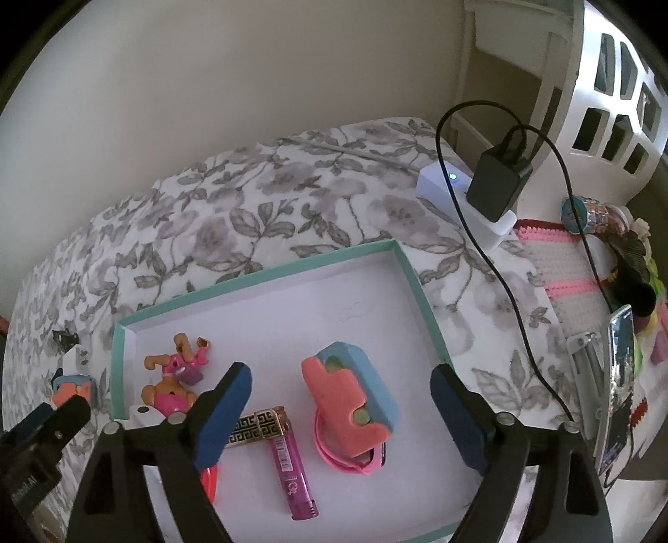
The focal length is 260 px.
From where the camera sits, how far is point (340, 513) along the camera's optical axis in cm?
13.8

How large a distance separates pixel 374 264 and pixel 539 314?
174mm

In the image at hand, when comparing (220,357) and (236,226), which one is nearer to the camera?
(220,357)

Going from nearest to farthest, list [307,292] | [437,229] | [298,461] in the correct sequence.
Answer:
[298,461] < [307,292] < [437,229]

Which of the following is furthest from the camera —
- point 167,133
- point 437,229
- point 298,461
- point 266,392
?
point 167,133

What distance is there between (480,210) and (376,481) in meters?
0.254

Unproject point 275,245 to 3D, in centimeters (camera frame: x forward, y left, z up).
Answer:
(25.1, 6.4, 4.9)

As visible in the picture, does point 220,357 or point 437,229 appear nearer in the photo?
point 220,357

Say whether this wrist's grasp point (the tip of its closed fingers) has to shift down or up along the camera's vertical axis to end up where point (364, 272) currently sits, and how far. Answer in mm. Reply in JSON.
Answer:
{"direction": "up", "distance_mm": 56}

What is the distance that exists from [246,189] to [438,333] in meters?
0.279

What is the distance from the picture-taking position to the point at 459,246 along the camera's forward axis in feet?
0.771

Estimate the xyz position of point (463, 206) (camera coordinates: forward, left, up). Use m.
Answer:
(0.226, -0.125, 0.088)

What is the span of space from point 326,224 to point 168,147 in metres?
0.364

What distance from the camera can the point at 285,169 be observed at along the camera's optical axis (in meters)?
0.307

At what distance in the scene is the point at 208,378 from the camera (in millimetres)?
191

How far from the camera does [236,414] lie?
86 millimetres

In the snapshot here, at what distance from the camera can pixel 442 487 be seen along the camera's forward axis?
5.51 inches

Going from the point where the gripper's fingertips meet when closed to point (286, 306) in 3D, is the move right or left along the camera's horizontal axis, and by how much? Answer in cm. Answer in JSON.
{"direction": "left", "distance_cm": 4.6}

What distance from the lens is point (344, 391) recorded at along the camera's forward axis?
14.4 centimetres

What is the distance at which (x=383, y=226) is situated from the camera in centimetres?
25.1

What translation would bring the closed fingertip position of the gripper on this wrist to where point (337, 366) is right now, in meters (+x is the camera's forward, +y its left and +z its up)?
(0.026, 0.002, -0.008)

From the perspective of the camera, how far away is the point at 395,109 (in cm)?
37.7

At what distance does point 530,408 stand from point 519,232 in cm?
20.1

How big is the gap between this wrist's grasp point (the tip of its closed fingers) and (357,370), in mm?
26

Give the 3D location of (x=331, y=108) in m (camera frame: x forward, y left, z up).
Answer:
(0.361, 0.012, 0.323)

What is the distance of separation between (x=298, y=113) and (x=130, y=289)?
376 mm
